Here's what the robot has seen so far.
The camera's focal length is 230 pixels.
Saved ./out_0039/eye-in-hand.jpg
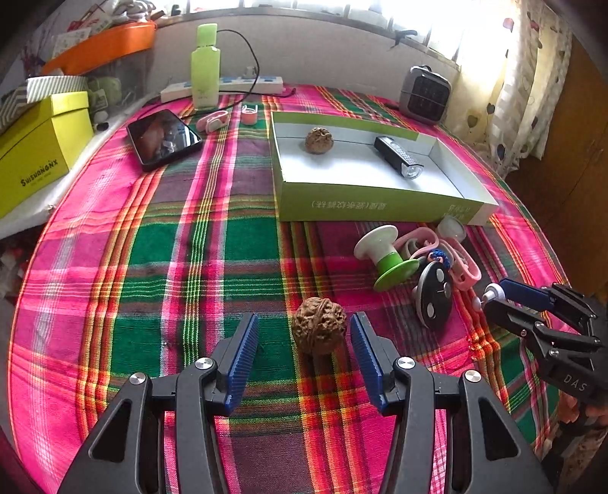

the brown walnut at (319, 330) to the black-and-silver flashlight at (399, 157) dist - 21.3 centimeters.
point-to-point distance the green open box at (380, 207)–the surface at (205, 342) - 15.4 centimeters.
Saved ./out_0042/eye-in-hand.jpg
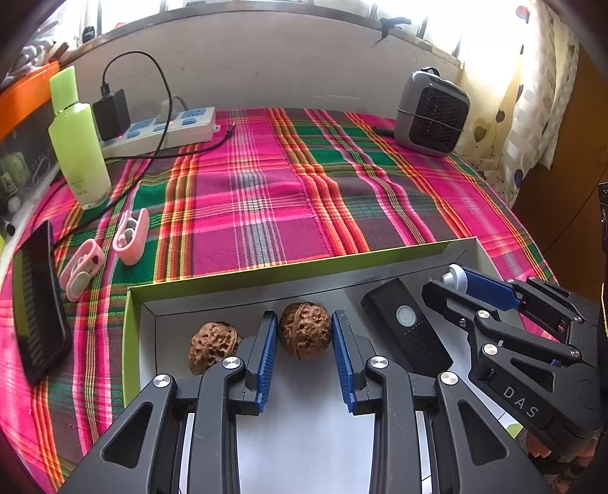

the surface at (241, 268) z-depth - 15.0 centimeters.
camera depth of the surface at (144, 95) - 28.7 centimeters.
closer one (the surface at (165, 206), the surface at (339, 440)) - The surface at (339, 440).
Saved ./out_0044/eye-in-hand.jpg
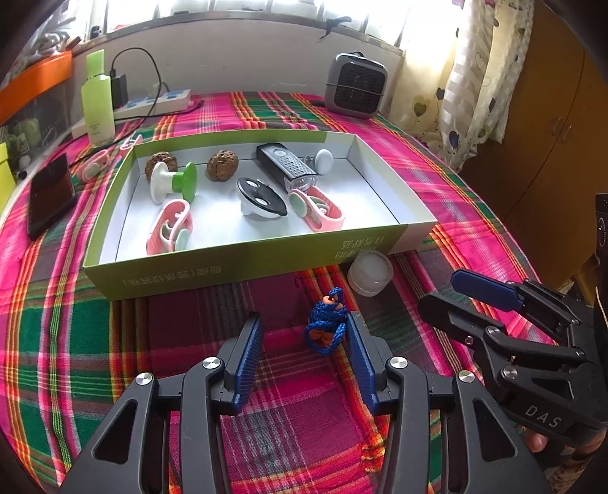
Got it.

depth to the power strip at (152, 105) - 27.5 centimeters.
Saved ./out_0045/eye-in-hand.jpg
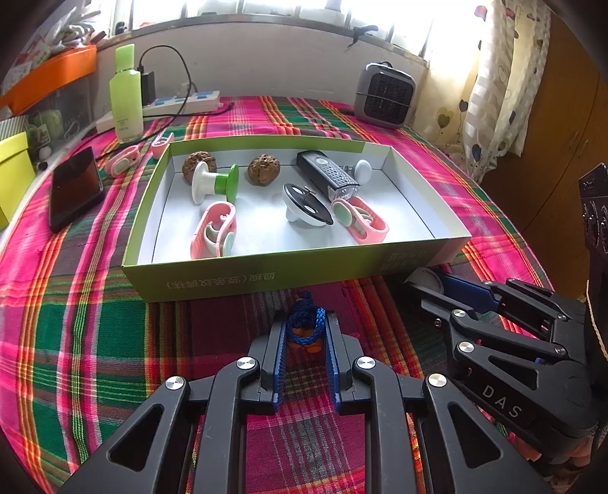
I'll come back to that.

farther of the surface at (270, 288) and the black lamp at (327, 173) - The black lamp at (327, 173).
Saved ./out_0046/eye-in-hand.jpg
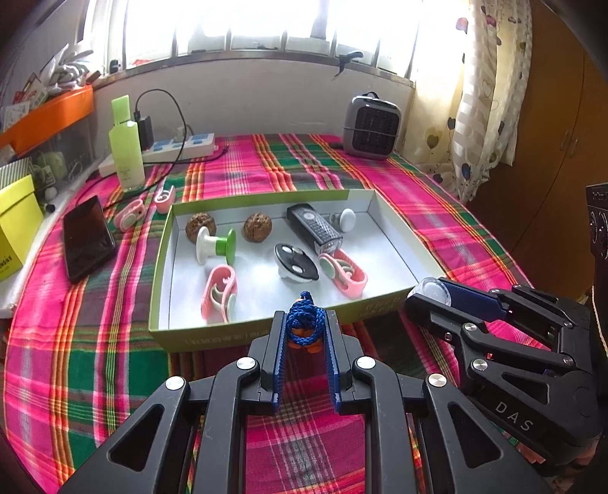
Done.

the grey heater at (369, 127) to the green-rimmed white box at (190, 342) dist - 46.3 centimeters.
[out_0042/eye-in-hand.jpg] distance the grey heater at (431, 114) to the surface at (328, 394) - 36.0 centimeters.
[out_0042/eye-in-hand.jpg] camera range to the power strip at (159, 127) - 22.6 centimeters.
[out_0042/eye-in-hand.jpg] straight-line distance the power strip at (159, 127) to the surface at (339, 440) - 36.1 centimeters.
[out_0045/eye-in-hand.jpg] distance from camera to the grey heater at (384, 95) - 35.1 centimeters.
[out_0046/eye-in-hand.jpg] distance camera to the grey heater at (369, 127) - 40.1 centimeters.
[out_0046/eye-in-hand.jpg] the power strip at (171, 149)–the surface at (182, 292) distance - 31.8 centimeters.
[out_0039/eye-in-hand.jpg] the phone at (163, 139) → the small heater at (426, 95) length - 51.3 centimeters.
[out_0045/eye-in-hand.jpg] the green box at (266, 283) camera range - 12.9 centimeters.
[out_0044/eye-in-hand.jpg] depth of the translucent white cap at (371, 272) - 14.1 centimeters.
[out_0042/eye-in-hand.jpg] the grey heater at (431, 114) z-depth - 25.4 centimeters.
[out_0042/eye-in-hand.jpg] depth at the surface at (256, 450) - 8.7 centimeters.
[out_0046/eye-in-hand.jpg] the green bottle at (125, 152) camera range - 24.4 centimeters.
